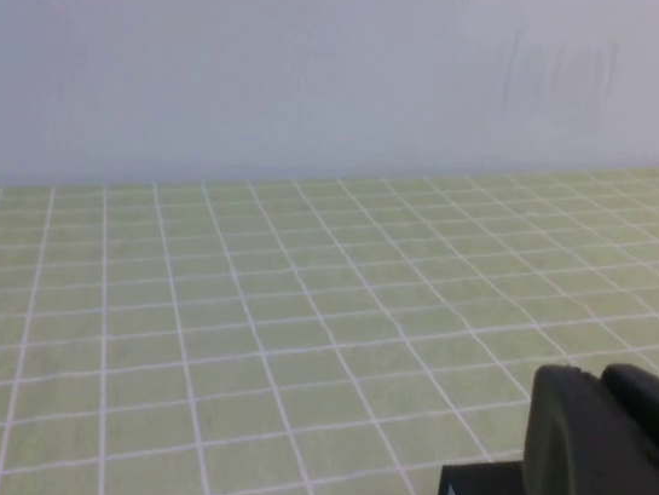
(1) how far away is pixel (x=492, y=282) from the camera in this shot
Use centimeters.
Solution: 57.0
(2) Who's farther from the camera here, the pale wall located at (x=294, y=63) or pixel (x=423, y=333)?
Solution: pale wall located at (x=294, y=63)
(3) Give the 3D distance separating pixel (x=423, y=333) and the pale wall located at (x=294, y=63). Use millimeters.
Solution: 350
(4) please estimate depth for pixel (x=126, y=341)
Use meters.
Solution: 0.465
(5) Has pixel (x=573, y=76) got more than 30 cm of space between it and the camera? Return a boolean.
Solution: true
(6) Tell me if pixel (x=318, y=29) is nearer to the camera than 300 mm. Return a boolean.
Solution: false
